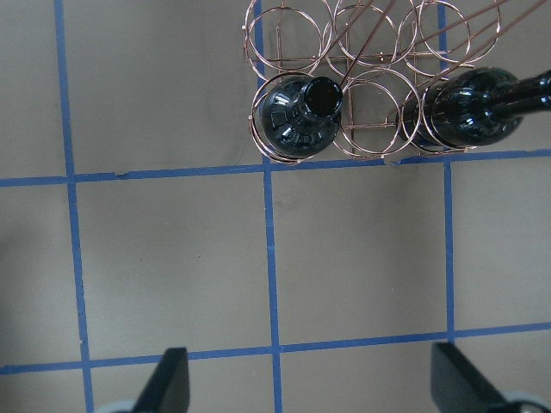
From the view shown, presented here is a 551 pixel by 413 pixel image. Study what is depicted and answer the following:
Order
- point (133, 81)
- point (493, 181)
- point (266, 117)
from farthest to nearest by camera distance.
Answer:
1. point (493, 181)
2. point (133, 81)
3. point (266, 117)

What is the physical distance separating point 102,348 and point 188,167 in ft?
0.854

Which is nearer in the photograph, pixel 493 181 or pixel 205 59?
pixel 205 59

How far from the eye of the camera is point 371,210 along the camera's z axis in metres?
0.526

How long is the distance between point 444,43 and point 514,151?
173 mm

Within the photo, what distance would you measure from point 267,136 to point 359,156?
0.540ft

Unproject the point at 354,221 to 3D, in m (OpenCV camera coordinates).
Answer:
(0.097, 0.023, 0.526)

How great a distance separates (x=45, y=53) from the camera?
1.591 feet

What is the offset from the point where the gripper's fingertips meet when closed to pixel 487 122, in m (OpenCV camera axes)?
(0.171, -0.131, 0.188)

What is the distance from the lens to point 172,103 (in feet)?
1.639

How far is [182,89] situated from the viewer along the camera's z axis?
49.9cm

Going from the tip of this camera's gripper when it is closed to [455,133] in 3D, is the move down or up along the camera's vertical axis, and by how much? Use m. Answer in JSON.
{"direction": "up", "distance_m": 0.127}

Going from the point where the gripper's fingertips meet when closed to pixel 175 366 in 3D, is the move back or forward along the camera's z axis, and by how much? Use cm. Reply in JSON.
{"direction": "back", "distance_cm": 3.1}

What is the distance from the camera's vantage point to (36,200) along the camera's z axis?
1.624 feet

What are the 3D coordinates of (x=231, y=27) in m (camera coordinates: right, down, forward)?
(-0.062, -0.221, 0.499)

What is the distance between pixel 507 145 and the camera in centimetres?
53.4

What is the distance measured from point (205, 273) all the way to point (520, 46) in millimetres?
515

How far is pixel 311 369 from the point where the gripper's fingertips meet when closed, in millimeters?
409

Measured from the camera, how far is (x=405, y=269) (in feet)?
1.754

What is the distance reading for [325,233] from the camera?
524 mm

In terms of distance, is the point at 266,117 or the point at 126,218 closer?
the point at 266,117

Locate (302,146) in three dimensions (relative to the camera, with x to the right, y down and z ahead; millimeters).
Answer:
(19, -50, 345)

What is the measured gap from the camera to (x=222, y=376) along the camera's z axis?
1.726 ft

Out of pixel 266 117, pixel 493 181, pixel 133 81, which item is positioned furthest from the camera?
pixel 493 181

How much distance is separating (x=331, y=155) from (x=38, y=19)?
0.399 meters

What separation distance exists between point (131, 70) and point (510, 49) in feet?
1.624
